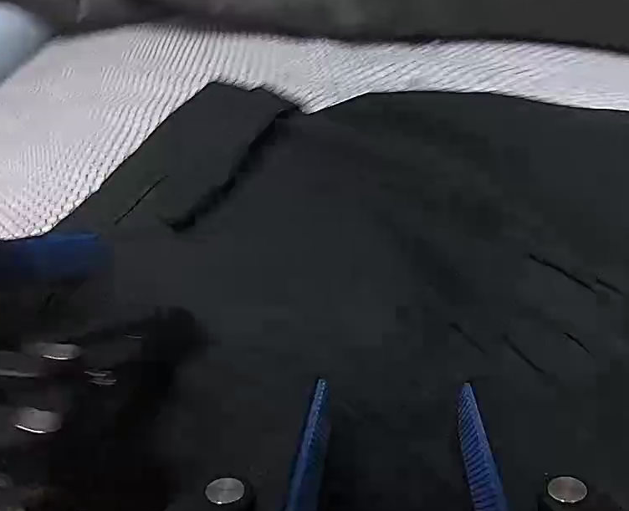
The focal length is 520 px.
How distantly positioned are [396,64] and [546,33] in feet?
0.408

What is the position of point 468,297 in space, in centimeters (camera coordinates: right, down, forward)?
(5.1, 1.4, 16.7)

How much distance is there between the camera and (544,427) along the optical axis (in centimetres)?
13.4

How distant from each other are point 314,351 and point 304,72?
29.3 cm

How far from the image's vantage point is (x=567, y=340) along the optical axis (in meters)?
0.148

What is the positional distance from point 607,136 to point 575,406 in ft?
0.411

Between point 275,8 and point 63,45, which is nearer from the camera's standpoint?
point 275,8

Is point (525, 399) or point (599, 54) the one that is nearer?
point (525, 399)

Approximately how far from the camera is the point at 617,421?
129mm

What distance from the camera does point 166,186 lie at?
244 millimetres

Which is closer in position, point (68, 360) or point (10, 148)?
point (68, 360)

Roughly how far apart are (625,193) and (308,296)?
130 mm

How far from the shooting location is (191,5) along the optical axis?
52.1 cm

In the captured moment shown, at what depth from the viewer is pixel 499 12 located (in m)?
0.360

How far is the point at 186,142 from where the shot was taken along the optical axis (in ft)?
0.872

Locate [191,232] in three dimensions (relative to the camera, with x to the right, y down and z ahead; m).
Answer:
(-0.053, -0.010, 0.219)

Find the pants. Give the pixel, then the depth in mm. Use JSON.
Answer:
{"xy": [452, 209], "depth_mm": 193}

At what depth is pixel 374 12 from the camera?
0.413m
